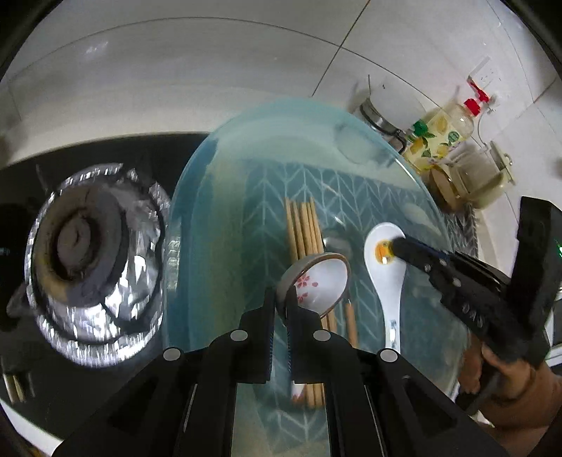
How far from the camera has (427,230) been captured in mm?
351

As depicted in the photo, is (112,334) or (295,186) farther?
(295,186)

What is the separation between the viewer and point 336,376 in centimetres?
5.7

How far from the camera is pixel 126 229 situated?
0.17 meters

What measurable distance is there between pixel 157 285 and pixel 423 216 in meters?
0.45

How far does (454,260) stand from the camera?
0.486 feet

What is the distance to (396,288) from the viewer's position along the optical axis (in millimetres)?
179

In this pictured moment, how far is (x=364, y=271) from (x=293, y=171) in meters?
0.16

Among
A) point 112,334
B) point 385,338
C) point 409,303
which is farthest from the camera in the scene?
point 409,303

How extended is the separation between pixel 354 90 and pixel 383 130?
10.1cm

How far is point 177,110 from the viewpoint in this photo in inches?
10.36

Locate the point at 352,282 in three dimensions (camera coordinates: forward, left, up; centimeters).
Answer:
(25.2, -8.8, -5.3)

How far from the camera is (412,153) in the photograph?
36.6cm

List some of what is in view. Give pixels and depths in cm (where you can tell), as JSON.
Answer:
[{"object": "wooden handle", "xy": [351, 325], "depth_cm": 22.4}, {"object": "foil-lined gas burner", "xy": [91, 260]}, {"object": "blue glass dish", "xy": [225, 183]}]

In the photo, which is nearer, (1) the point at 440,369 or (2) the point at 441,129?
(1) the point at 440,369

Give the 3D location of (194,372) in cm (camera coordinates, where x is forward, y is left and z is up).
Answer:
(6.4, 3.2, -4.9)

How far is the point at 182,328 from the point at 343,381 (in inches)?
6.31

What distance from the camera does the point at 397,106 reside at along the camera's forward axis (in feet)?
0.77
